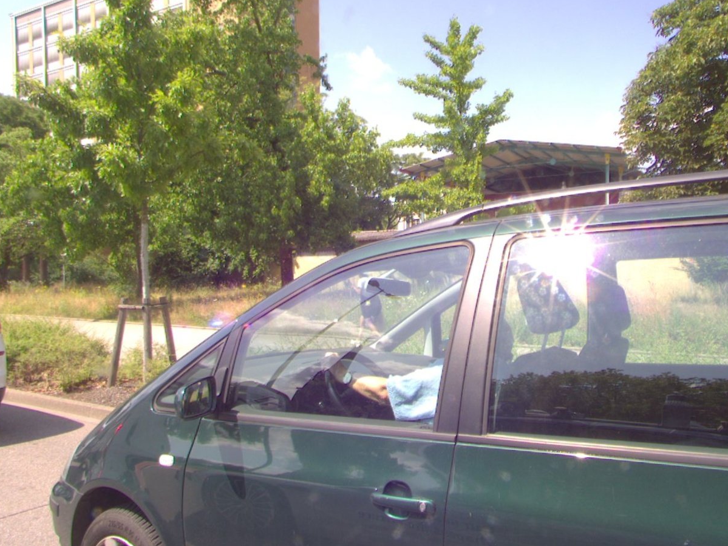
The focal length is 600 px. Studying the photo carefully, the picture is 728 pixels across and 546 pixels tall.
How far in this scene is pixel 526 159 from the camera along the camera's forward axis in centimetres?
4799

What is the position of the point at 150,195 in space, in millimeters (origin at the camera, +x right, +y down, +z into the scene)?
(-2682, -943, 7767)

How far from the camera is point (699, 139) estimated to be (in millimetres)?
13479

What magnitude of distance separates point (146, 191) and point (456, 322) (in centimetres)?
655

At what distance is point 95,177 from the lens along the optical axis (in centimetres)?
800

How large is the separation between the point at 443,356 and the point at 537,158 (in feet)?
155

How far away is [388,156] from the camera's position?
696 inches

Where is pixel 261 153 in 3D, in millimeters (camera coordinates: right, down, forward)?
(-1520, -1733, 9153)

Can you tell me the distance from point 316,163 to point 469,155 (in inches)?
212

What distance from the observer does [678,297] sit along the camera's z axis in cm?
139

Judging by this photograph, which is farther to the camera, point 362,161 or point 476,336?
point 362,161

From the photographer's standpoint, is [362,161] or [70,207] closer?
[362,161]

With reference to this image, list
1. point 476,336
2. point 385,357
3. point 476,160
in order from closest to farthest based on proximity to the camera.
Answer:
point 476,336
point 385,357
point 476,160

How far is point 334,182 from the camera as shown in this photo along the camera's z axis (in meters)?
18.9

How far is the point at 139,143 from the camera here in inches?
324

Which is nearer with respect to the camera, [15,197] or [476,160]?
[476,160]

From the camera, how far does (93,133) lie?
7.57 meters

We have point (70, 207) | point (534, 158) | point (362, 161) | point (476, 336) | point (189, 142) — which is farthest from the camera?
point (534, 158)

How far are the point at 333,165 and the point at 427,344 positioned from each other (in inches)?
596

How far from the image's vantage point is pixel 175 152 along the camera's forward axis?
763 cm

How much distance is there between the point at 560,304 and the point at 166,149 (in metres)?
6.70

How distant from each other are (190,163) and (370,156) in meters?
9.90

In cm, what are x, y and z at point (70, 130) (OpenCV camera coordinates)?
(-354, -166, 751)
